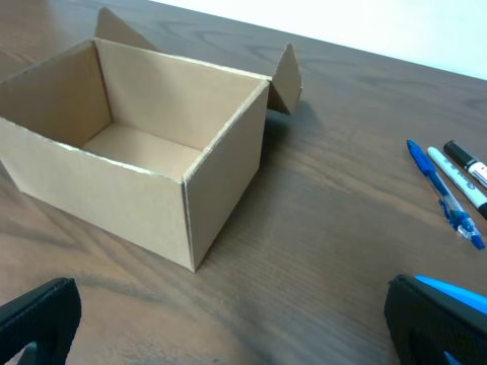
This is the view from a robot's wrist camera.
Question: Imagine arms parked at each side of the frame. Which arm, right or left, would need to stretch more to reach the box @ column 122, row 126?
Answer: right

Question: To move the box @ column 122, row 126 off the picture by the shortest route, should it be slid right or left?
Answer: left

